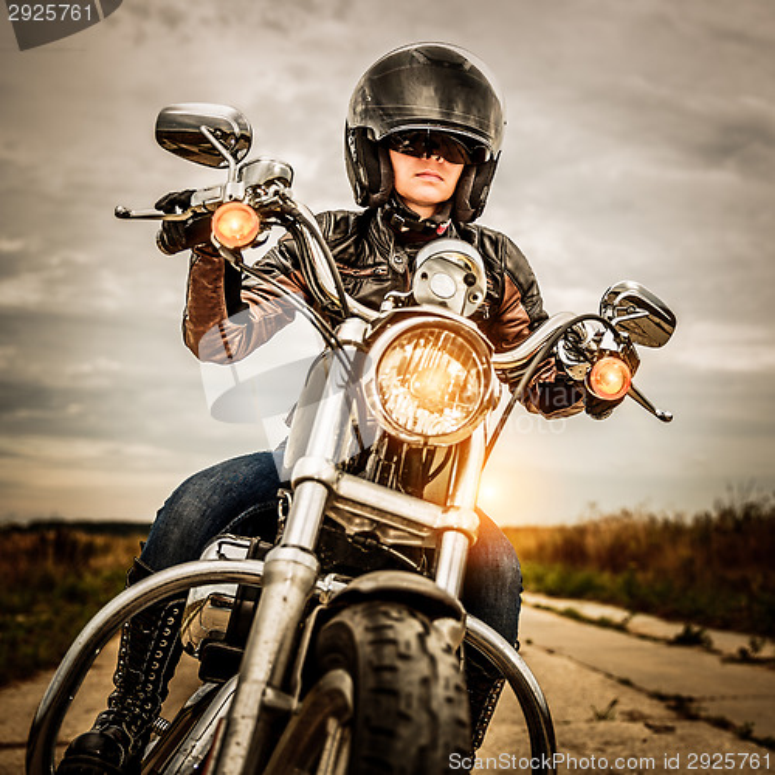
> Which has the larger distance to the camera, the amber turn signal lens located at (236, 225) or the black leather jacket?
The black leather jacket
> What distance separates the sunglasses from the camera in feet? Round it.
~6 feet
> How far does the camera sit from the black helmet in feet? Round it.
~6 feet
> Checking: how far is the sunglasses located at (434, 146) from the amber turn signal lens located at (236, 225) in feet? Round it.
~2 feet
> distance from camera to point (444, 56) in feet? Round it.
~6 feet
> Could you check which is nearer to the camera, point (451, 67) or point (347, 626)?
Point (347, 626)
